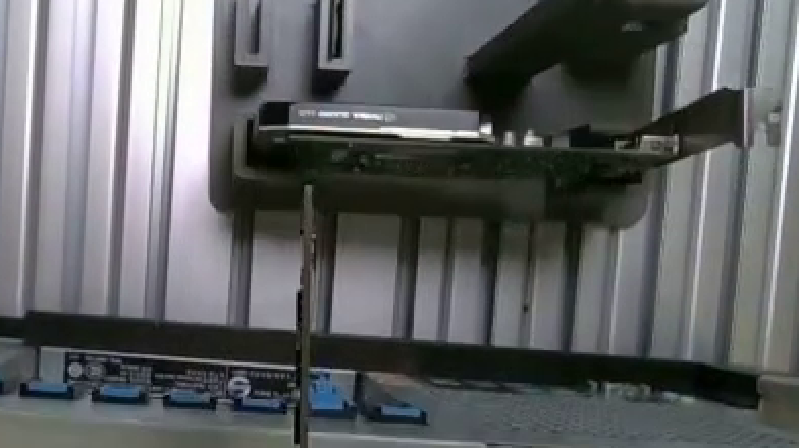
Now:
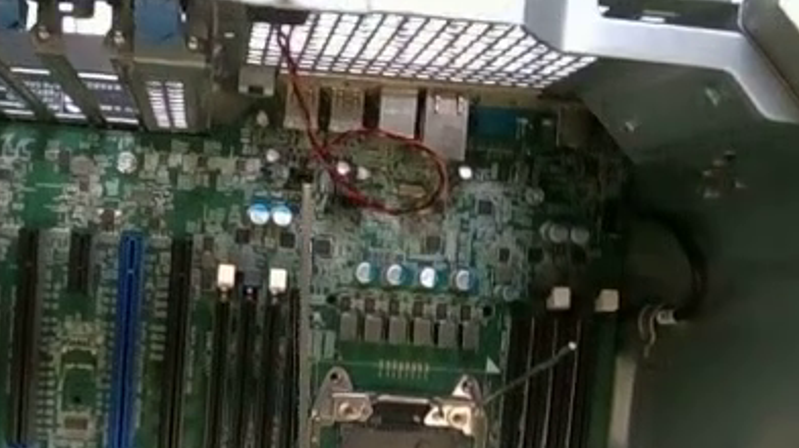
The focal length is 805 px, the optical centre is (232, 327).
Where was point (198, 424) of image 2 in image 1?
out of view
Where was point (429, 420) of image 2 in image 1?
out of view
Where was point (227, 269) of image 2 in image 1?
out of view
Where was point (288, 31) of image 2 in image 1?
out of view
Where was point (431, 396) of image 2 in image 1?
out of view
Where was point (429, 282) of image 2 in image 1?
out of view
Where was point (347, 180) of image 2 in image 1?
out of view
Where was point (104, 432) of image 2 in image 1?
out of view
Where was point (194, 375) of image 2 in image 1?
out of view
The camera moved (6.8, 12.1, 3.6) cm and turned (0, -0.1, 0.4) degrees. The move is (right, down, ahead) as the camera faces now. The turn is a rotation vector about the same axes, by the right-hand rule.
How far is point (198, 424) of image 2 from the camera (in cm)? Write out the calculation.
In image 1: out of view, so can't triangulate
Depth: about 33.8 cm
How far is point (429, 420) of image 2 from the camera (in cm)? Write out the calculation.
In image 1: out of view, so can't triangulate
Depth: about 34.1 cm
